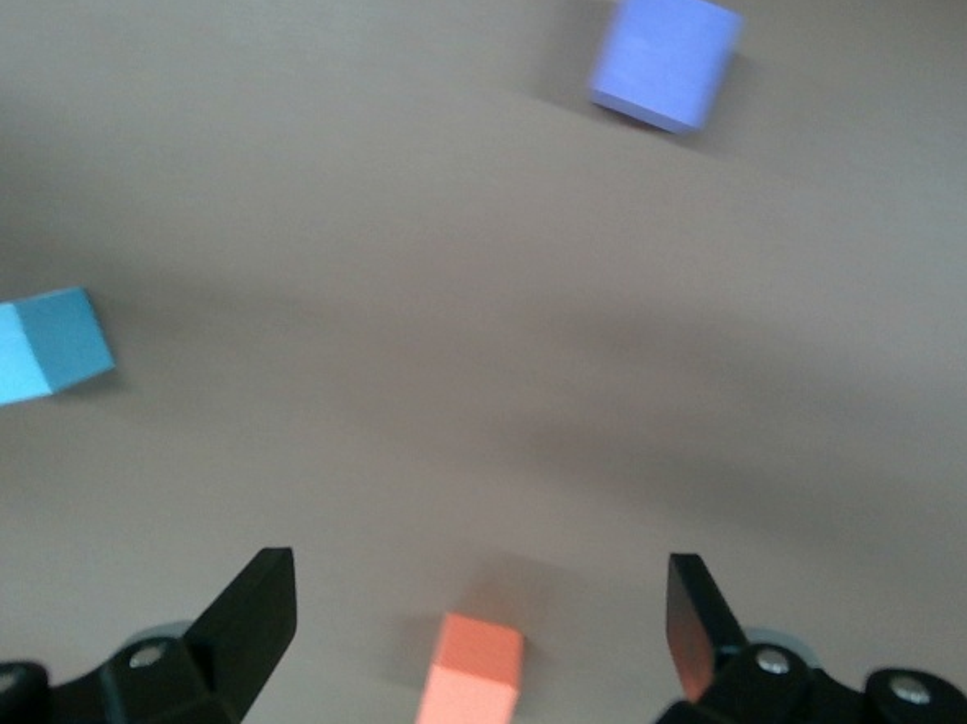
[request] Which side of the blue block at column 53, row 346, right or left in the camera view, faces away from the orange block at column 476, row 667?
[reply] left
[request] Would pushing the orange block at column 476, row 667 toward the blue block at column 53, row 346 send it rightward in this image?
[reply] no
